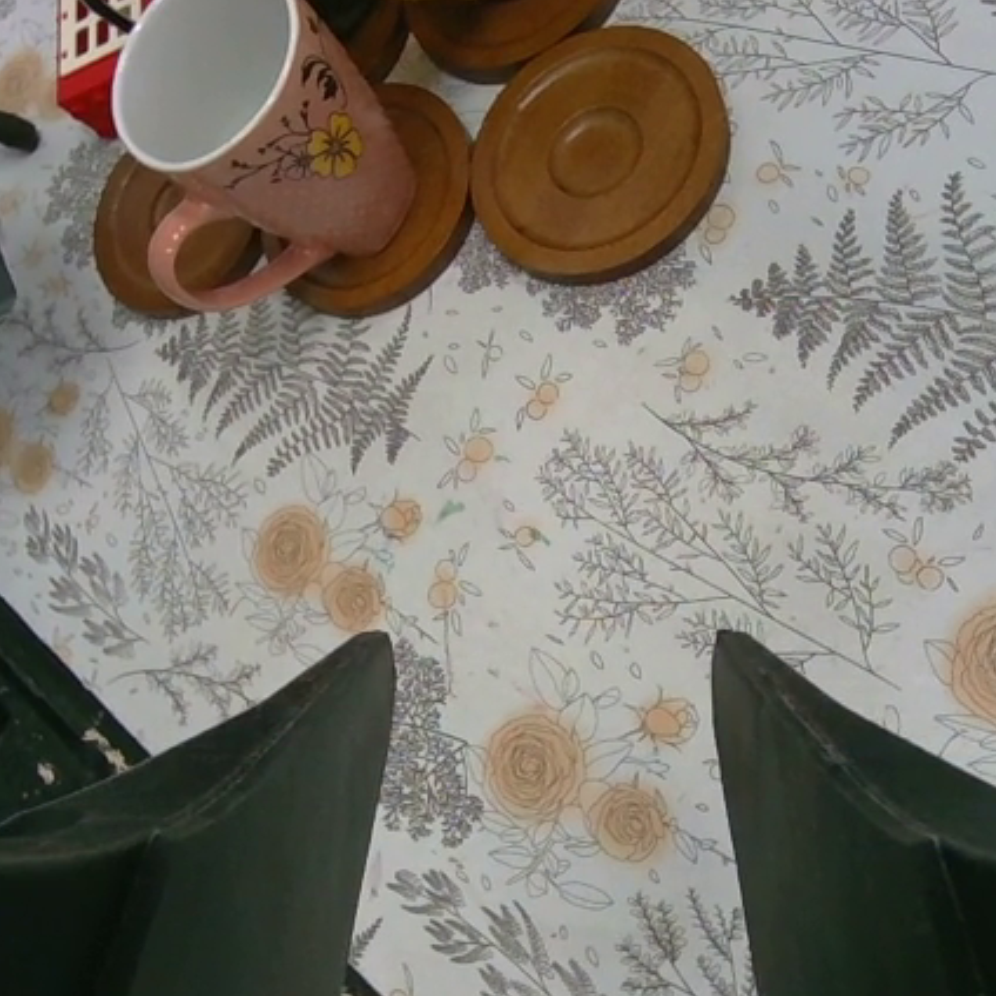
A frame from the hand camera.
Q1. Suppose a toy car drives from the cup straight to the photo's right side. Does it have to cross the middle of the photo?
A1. Yes

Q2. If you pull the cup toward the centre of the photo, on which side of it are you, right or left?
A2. Right

